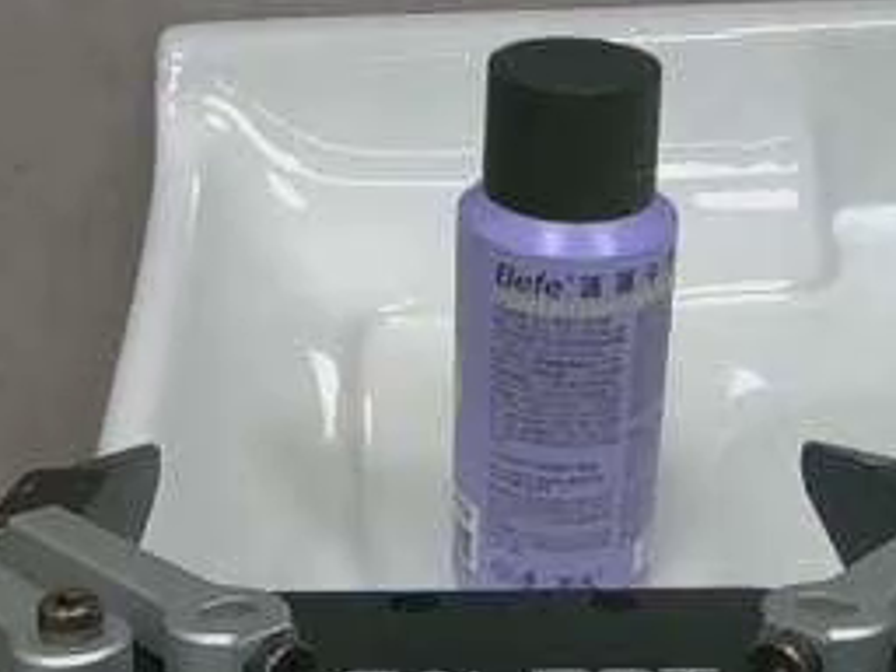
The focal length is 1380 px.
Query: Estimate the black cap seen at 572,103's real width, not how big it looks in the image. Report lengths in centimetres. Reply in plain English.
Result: Looks like 3.2 centimetres.
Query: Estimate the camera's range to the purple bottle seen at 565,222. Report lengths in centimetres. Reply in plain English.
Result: It's roughly 26.4 centimetres from the lens.
